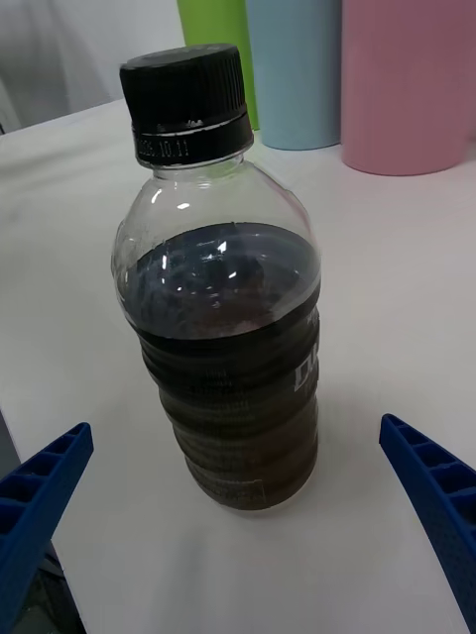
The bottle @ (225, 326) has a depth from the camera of four inches.
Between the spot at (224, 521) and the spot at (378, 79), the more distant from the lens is the spot at (378, 79).
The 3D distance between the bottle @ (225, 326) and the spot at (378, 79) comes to sixteen inches.
